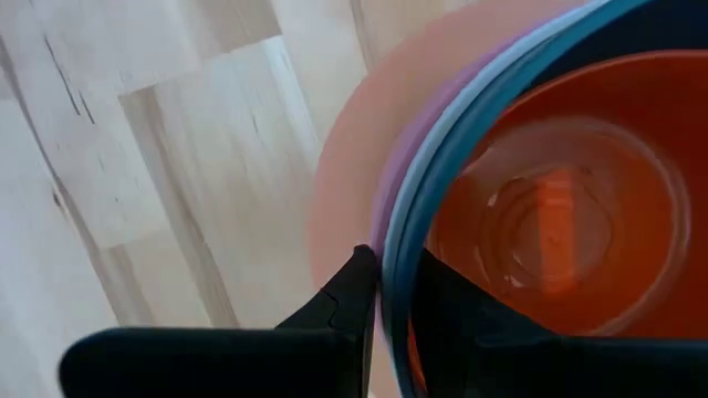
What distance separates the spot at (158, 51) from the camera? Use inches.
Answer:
7.9
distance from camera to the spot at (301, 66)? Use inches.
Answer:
8.2
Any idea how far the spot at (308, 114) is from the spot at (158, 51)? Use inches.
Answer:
3.6
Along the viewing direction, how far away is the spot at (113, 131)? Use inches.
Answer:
7.9
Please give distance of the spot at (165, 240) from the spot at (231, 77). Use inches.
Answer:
3.9
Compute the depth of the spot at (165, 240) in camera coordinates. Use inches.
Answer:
7.9
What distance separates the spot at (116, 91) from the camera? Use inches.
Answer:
7.8
